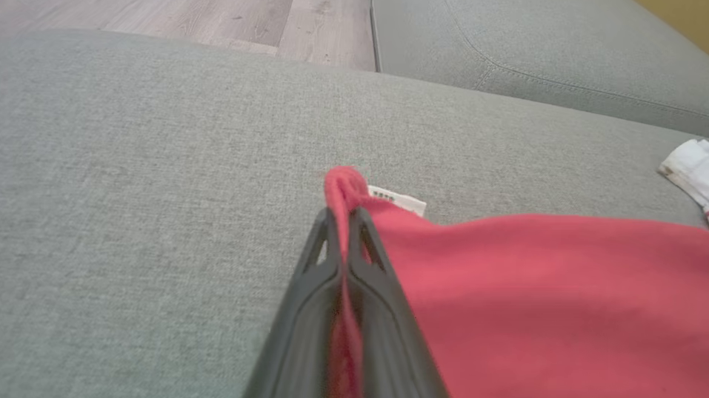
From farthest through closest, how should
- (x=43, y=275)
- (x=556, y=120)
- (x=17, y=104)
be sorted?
(x=556, y=120), (x=17, y=104), (x=43, y=275)

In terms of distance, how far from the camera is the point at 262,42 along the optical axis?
1023 millimetres

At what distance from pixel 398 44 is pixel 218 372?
700 mm

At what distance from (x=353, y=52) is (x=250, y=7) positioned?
392mm

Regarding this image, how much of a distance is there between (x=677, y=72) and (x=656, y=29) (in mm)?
181

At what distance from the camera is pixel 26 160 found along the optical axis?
156mm

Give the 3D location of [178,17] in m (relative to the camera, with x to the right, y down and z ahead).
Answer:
(-0.515, -0.532, 1.018)

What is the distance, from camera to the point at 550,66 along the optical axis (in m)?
0.456

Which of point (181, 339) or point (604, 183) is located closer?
point (181, 339)

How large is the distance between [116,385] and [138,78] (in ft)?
0.601

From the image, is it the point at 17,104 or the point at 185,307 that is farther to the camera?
the point at 17,104

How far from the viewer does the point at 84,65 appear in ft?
0.715

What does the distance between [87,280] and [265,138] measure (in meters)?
0.104

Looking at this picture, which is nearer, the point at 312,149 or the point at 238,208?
the point at 238,208

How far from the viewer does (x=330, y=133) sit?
8.20 inches

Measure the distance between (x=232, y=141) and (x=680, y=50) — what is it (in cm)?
74.0

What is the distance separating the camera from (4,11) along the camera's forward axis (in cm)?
85.7

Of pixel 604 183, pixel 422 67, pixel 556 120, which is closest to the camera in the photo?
pixel 604 183

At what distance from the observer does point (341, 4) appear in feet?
4.412

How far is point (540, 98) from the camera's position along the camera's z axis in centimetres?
45.5

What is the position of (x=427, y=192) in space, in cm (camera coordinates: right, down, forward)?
(3.7, -0.3, 18.6)

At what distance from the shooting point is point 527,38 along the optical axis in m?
0.475

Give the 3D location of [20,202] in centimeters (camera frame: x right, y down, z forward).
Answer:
(-13.8, 0.2, 14.1)
